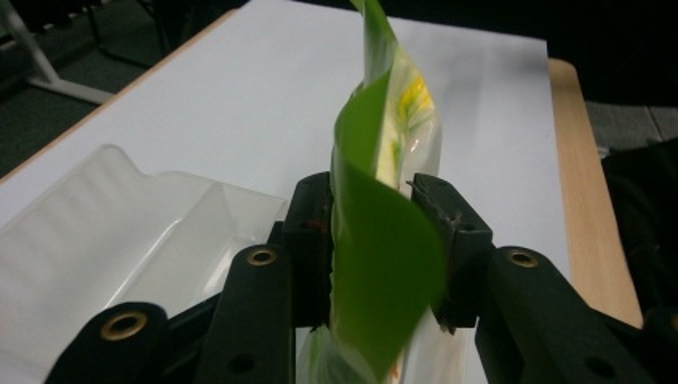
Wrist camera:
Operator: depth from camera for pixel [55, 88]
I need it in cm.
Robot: Looks like 148 cm.
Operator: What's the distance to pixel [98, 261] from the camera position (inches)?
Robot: The depth is 9 in.
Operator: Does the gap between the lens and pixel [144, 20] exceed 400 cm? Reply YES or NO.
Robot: NO
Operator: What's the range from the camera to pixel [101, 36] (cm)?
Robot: Estimated at 186 cm.
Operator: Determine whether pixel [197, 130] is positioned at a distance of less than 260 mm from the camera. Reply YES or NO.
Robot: NO
